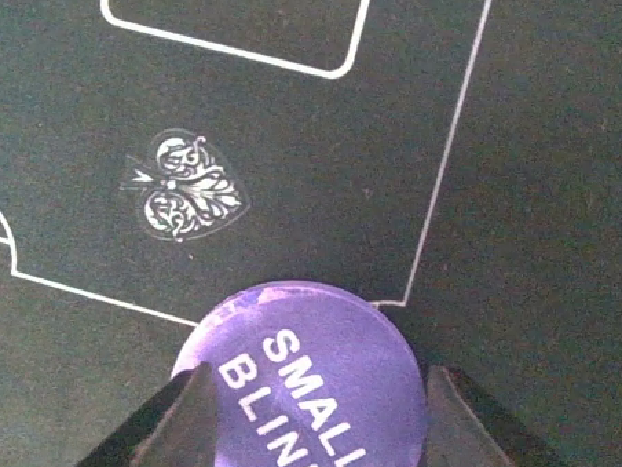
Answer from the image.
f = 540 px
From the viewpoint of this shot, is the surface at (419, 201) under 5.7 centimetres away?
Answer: no
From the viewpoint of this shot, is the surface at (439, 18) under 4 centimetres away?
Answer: no
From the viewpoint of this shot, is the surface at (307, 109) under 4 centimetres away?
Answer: no
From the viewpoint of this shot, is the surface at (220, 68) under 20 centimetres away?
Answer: yes
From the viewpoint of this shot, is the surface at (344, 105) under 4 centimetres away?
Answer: no
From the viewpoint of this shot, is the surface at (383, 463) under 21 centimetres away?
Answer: yes
